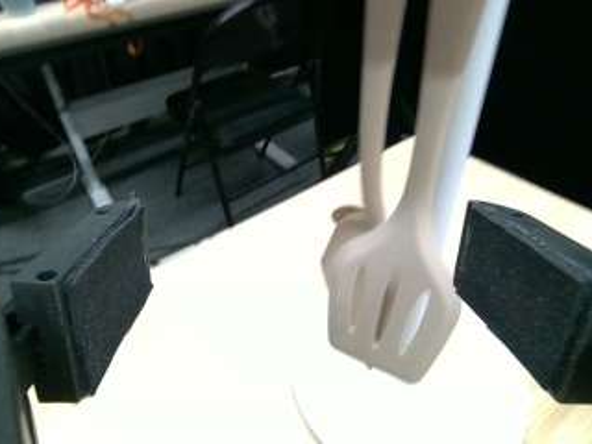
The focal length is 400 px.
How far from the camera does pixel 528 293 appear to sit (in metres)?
0.09

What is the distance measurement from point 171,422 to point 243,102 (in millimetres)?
1108

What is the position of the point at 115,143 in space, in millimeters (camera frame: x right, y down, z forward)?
(-923, -402, 2003)

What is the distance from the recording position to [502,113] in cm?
139.8

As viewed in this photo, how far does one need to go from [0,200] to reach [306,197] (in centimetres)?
137.2

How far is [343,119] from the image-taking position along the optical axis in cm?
164.7

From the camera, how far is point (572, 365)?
7.5 cm

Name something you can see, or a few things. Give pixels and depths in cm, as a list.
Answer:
- beige slotted spatula (387,298): 22.2 cm

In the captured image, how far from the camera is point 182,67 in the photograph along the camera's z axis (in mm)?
1770

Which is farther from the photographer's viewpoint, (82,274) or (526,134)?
(526,134)

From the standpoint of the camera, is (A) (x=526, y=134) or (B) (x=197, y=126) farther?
(A) (x=526, y=134)

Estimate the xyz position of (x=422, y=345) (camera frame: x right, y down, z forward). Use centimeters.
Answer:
(7.2, 7.0, 23.2)

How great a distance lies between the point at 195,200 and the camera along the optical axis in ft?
5.42

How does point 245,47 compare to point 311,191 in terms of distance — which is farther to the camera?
point 245,47

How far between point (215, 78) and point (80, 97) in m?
0.59

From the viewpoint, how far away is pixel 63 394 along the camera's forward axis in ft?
0.24

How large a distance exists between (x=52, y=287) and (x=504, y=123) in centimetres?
157.6

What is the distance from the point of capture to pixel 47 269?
69 mm
